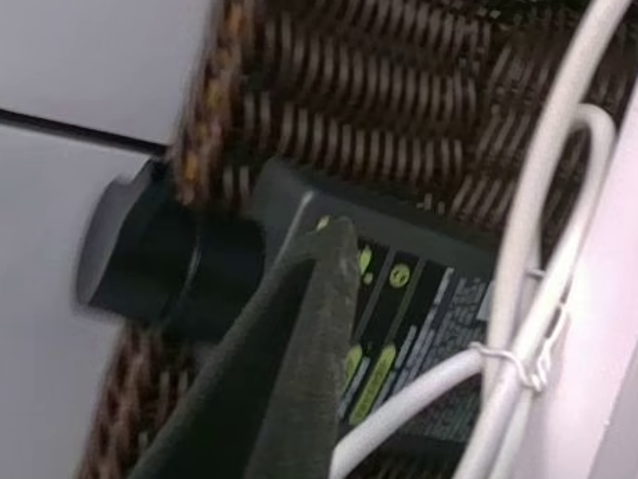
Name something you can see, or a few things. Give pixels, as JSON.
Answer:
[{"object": "black bottle", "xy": [401, 308]}]

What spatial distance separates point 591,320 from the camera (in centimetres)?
20.4

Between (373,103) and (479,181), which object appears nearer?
(373,103)

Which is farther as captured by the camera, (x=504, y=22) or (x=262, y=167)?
(x=504, y=22)

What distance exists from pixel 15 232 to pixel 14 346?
3.1cm

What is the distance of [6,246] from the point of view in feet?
0.791

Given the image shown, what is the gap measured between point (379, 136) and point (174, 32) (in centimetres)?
7.3

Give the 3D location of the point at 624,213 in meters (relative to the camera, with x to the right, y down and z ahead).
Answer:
(0.071, -0.006, 0.199)

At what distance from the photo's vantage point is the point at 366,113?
11.30 inches

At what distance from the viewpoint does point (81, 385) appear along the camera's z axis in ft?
0.880

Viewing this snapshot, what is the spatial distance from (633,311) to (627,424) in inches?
1.08

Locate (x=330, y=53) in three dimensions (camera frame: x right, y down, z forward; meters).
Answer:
(0.005, -0.054, 0.273)

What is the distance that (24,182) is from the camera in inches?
9.41

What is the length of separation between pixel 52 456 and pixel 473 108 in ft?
0.559

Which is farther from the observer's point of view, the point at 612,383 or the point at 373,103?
the point at 373,103

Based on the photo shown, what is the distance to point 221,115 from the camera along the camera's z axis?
0.831 ft

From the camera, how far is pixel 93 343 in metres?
0.267

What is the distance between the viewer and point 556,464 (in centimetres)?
21.0
